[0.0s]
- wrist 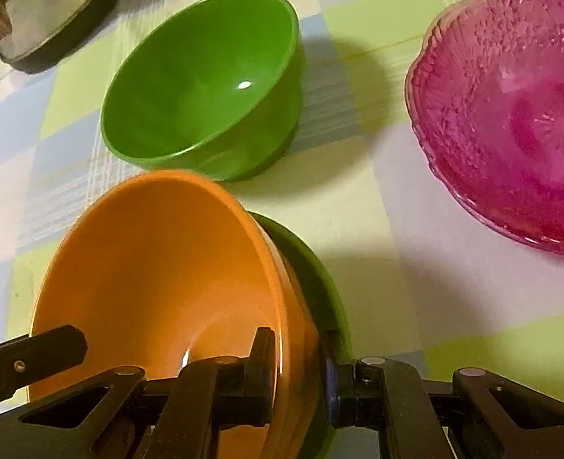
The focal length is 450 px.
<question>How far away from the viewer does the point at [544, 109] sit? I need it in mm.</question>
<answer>234</answer>
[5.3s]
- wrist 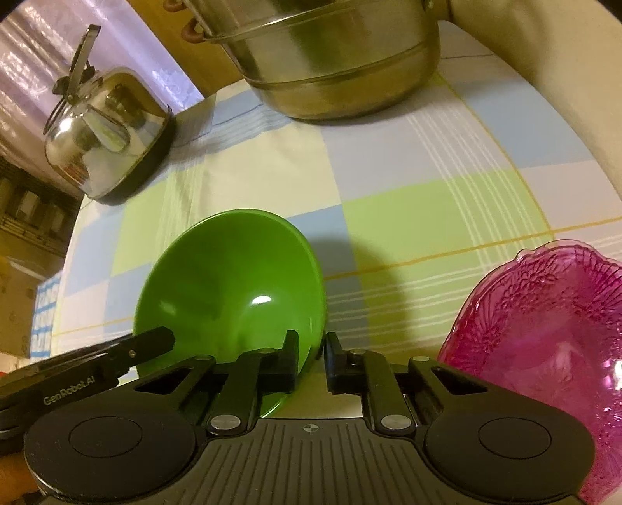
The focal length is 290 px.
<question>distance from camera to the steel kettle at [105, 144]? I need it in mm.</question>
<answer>320</answer>
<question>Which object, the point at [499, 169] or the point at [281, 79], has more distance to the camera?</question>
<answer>point at [281, 79]</answer>
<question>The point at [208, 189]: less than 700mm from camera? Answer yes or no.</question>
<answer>yes</answer>
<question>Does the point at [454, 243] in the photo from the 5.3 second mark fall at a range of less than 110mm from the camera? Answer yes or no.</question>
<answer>no</answer>
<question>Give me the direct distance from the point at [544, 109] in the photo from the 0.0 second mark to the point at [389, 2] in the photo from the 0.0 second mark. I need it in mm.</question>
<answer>174</answer>
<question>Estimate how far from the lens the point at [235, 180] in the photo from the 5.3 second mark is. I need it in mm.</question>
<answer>333</answer>
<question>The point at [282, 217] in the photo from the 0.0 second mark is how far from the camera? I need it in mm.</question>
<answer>293</answer>
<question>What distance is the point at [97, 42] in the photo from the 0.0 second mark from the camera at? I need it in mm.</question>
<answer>521</answer>
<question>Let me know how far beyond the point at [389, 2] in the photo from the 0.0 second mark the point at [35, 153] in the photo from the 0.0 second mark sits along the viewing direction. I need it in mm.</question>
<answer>123</answer>
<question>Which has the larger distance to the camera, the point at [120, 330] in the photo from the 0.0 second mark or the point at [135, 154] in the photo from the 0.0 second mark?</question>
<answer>point at [135, 154] in the photo from the 0.0 second mark</answer>
